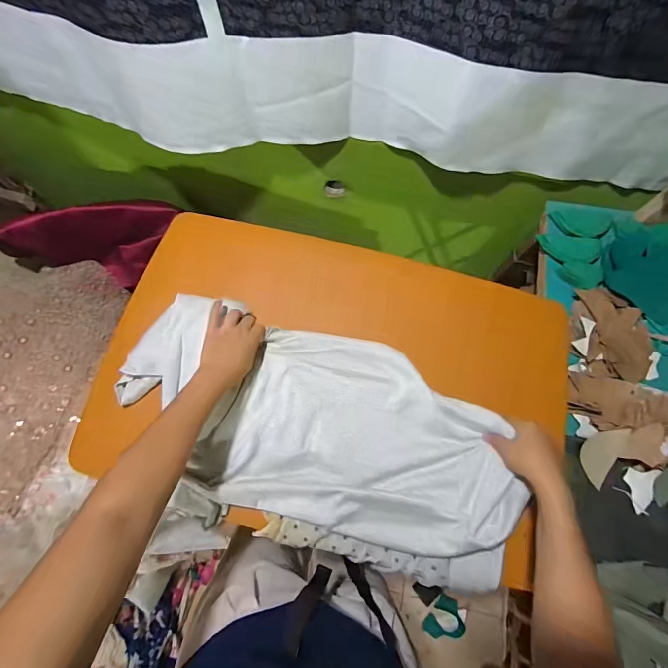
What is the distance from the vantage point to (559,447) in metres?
0.609

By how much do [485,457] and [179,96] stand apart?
34.68 inches

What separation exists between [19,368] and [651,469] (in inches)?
46.23

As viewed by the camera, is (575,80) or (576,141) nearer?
(575,80)

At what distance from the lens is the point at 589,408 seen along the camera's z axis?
0.689 metres

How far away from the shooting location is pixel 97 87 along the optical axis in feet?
2.633

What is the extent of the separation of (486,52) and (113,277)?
1019 millimetres

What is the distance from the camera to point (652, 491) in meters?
0.650

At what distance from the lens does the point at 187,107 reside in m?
0.788

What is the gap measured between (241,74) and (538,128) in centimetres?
58.4

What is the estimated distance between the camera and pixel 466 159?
2.621 feet

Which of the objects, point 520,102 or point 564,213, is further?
point 564,213

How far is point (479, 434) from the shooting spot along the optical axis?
538mm

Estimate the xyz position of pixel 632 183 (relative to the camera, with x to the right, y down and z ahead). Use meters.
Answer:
(0.662, -0.333, 0.819)

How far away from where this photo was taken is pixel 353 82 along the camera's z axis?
2.353 ft

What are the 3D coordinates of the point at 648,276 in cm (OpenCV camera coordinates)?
(64.2, -11.5, 75.1)

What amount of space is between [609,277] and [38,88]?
4.388ft

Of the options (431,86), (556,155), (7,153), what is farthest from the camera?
(7,153)

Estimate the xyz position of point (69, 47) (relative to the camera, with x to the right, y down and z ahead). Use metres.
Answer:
(-0.526, -0.570, 0.749)

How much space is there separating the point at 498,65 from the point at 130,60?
66.9 centimetres

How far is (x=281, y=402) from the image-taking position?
1.813 feet

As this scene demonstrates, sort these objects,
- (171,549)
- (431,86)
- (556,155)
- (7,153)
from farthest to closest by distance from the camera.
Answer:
(7,153) → (171,549) → (556,155) → (431,86)
